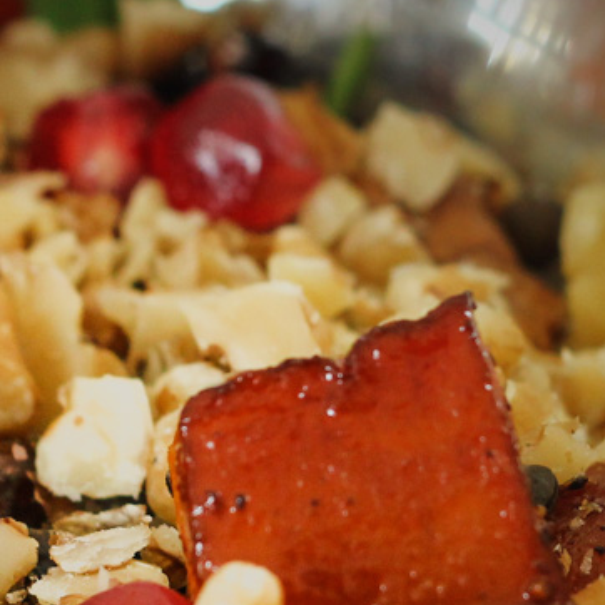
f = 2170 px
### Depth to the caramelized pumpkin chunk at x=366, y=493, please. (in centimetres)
Roughly 10.5 centimetres from the viewpoint.

